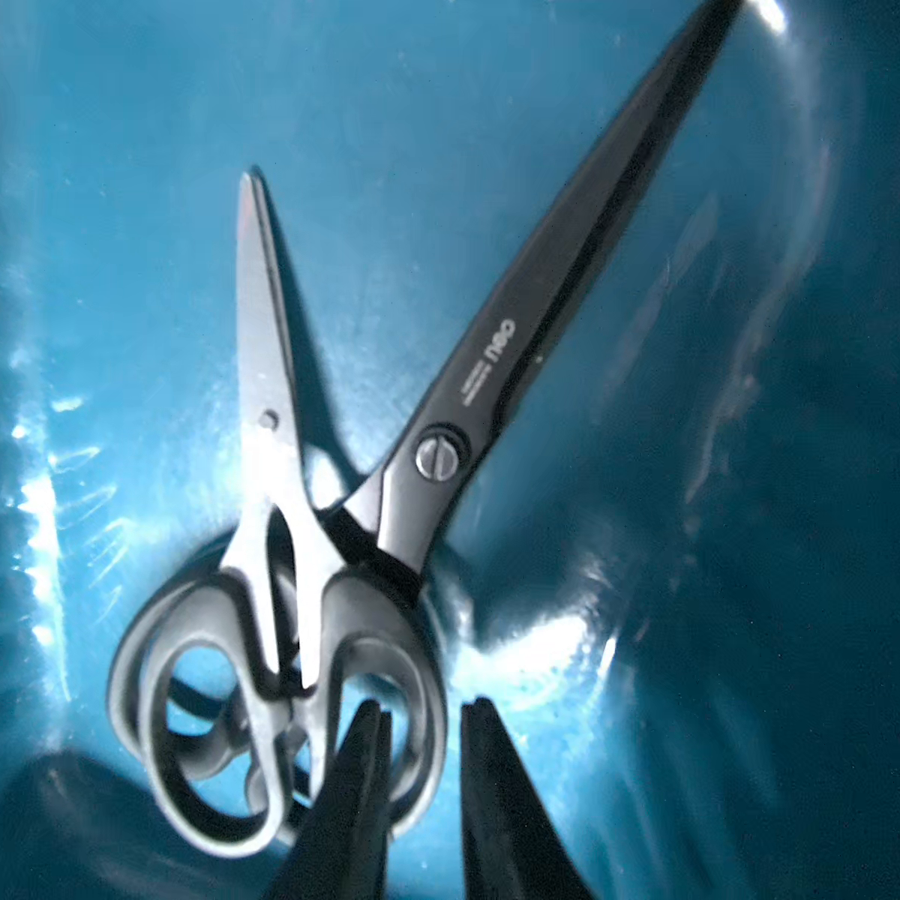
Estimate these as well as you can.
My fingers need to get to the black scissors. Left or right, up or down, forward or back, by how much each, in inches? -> I'd say 0.8 inches left, 0.2 inches up and 0.8 inches forward.
